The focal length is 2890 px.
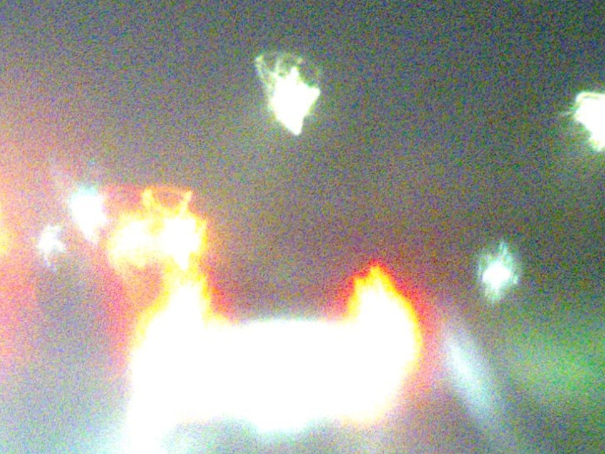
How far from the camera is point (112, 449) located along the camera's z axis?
58.7 ft

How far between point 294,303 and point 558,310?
37921mm

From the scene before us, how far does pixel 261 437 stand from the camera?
1792 cm

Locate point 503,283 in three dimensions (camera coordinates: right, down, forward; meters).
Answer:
(3.87, 1.09, 55.69)

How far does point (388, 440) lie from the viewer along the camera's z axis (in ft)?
58.9

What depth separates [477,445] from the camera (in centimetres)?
1831

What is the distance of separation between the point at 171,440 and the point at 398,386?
4.75ft

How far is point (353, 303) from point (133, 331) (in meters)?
1.39

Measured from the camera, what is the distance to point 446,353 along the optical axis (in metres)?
18.1

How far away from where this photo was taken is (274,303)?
18.1 metres

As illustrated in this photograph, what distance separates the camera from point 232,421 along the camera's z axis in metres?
17.9

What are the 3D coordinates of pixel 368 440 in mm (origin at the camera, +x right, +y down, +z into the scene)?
(410, 1319, 17928)

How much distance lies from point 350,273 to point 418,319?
0.51 m

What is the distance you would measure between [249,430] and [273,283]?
3.18 feet

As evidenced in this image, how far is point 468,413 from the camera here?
1794cm

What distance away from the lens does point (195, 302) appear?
59.1ft

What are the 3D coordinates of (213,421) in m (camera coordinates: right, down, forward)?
(-0.56, 1.20, 17.97)

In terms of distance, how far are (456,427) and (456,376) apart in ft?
1.03
